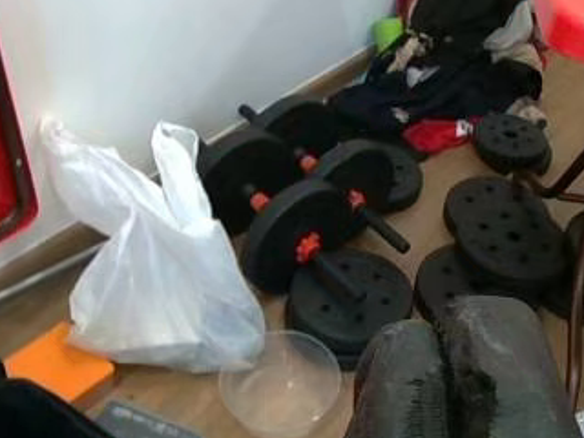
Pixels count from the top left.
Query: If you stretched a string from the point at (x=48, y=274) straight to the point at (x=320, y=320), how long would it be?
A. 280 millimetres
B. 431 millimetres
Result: B. 431 millimetres
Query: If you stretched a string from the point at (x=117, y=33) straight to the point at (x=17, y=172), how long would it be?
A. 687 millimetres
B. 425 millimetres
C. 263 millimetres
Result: C. 263 millimetres
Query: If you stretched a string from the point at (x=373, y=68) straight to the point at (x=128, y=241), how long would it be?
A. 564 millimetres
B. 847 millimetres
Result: B. 847 millimetres
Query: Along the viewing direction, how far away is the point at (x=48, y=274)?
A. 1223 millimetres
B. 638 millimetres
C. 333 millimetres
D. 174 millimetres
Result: A. 1223 millimetres
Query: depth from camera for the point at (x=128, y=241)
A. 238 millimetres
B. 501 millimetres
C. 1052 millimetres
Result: C. 1052 millimetres
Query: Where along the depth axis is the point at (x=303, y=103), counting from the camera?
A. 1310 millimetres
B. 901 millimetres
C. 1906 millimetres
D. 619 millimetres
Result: A. 1310 millimetres
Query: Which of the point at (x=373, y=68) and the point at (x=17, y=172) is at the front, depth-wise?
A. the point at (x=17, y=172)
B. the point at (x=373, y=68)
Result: A. the point at (x=17, y=172)
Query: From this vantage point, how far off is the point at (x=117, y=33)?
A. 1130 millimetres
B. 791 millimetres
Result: A. 1130 millimetres
